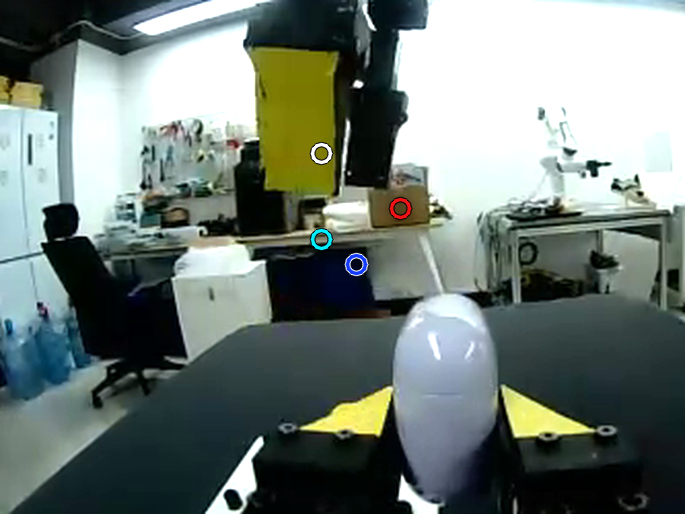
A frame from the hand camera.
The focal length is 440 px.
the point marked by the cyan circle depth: 2.6 m
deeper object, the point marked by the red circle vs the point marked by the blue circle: the point marked by the blue circle
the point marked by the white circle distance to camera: 0.1 m
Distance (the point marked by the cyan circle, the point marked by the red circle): 0.5 m
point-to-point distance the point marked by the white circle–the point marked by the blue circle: 2.8 m
